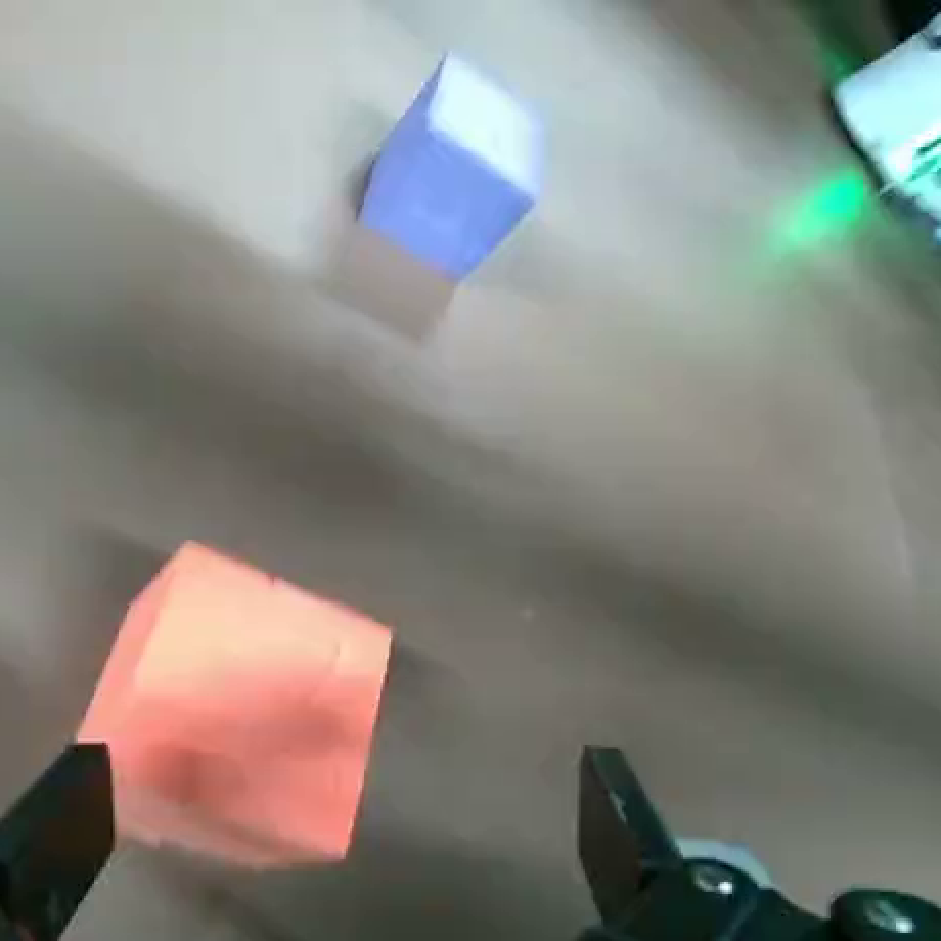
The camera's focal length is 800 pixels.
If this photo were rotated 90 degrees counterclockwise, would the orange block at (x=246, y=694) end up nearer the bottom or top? Bottom
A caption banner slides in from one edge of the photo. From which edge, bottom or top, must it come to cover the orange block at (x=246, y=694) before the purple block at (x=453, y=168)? Bottom
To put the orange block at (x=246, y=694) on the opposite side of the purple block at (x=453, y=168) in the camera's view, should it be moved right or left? Right
